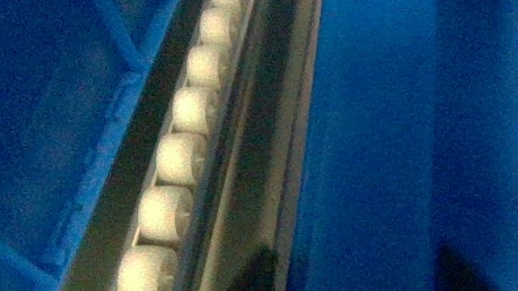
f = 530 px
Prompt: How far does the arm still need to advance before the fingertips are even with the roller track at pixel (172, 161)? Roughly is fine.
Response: The roller track at pixel (172, 161) is 0.19 m ahead.

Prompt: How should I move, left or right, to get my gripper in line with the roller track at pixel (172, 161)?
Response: Hmm, left.

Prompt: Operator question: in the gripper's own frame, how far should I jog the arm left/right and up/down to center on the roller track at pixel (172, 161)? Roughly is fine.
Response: To line the gripper up with the roller track at pixel (172, 161) in its own frame, it should move 0.09 m to the left and 0.10 m down.

